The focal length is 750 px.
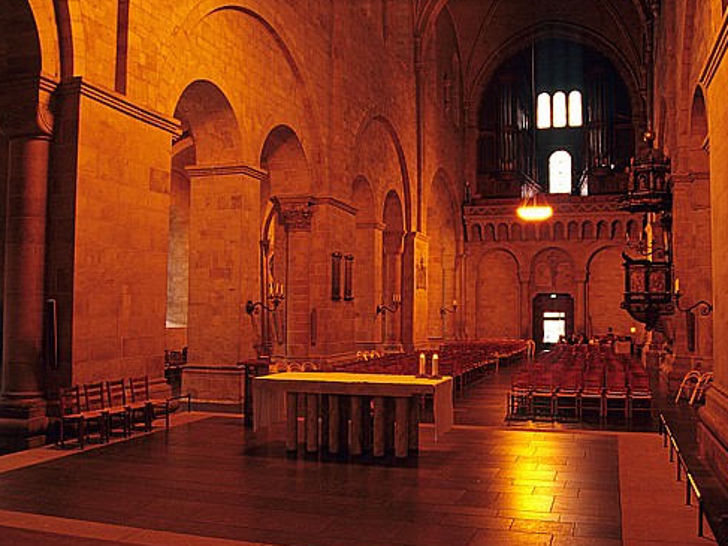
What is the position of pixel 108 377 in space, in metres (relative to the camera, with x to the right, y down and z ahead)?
(-3.03, 1.24, 9.00)

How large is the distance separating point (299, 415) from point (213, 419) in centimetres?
220

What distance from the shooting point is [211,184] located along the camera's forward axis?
497 inches

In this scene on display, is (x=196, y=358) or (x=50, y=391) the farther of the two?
(x=196, y=358)

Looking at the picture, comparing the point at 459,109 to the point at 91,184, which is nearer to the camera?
the point at 91,184

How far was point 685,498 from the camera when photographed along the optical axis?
584cm

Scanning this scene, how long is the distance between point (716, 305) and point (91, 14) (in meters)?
7.62

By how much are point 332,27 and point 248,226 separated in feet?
19.5

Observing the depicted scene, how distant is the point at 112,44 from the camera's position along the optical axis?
9.23 m

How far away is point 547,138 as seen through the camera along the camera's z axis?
32759mm

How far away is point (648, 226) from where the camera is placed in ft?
55.7

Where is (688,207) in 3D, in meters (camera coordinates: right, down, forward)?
(5.80, -1.18, 13.37)

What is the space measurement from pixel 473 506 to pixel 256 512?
5.31 ft

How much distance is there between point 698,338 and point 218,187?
854 cm

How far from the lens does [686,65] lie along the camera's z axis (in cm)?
1310

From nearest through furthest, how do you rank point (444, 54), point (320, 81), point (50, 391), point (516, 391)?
point (50, 391), point (516, 391), point (320, 81), point (444, 54)

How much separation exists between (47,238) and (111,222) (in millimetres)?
801

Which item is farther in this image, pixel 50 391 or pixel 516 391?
pixel 516 391

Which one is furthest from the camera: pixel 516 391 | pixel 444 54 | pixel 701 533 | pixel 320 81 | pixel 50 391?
pixel 444 54

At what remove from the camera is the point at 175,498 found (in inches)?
231

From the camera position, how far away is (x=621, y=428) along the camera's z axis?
9.64 metres

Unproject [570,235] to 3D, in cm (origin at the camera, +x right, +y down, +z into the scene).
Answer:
(813, -147, 2953)

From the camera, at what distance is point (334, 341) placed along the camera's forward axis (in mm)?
15892
